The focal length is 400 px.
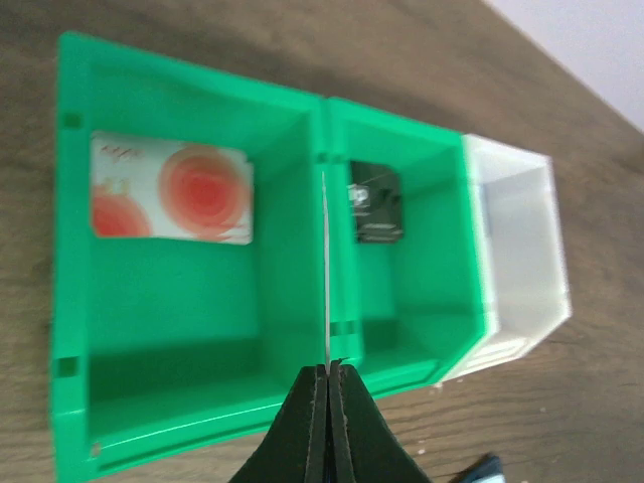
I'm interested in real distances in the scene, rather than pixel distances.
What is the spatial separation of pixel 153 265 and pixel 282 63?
17.8cm

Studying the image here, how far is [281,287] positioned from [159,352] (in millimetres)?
77

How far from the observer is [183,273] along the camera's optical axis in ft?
0.767

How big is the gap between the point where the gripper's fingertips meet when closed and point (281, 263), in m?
0.141

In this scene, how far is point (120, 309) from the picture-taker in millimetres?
213

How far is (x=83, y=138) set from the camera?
0.147 m

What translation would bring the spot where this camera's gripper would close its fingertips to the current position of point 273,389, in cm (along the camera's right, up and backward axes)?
(-3.0, -4.6, -12.5)

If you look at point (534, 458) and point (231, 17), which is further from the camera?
point (534, 458)

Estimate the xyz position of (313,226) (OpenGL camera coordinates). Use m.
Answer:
(-0.006, 0.009, -0.203)

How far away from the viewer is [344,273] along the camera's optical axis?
0.202 metres

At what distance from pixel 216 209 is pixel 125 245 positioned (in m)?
0.054

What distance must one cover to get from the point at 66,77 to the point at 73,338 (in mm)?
96

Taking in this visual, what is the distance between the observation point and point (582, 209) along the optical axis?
0.551m

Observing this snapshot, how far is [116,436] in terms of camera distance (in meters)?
0.167

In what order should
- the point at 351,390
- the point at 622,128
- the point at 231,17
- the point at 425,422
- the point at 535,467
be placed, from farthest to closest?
the point at 622,128 > the point at 535,467 > the point at 425,422 > the point at 231,17 > the point at 351,390

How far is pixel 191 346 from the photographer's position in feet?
0.758

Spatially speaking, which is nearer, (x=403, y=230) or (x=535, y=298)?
(x=403, y=230)

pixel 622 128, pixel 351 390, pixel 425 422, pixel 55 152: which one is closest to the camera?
pixel 351 390

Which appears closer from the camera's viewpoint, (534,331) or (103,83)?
(103,83)

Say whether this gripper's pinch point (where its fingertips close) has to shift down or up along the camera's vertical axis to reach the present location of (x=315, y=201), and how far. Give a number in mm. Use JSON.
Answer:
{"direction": "up", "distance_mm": 57}

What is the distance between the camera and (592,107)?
62.0cm

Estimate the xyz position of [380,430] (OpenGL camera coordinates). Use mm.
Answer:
(9, -29, -62)

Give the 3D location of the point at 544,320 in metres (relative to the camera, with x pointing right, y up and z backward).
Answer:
(0.192, -0.066, -0.343)

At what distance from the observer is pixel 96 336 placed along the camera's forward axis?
20.5 cm

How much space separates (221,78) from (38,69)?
0.360ft

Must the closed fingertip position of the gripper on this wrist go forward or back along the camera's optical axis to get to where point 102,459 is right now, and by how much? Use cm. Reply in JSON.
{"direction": "forward", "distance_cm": 7.3}

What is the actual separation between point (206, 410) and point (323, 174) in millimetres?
131
